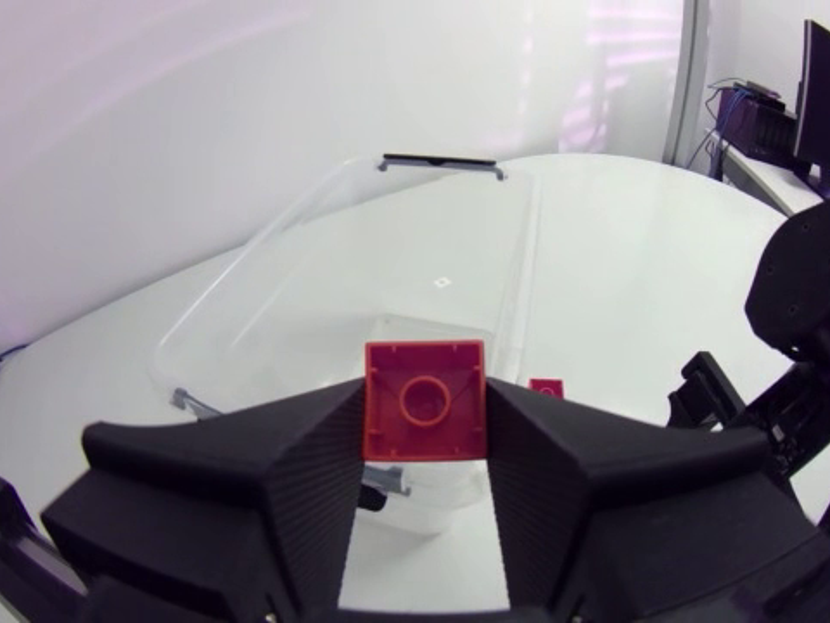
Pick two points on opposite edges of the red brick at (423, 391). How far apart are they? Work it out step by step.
Real size ≈ 3.2 cm
Edges: (423, 341), (423, 461)
Size in the image = 461 - 341 = 120 px
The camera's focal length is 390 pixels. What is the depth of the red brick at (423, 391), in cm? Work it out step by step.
Depth = focal length * real size / size in the image = 390 * 3.2 / 120 = 10.4 cm
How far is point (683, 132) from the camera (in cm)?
77.3
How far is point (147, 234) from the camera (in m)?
0.495
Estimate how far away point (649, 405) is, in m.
0.325
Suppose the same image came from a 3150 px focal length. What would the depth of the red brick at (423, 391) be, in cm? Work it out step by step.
Depth = focal length * real size / size in the image = 3150 * 3.2 / 120 = 84.0 cm
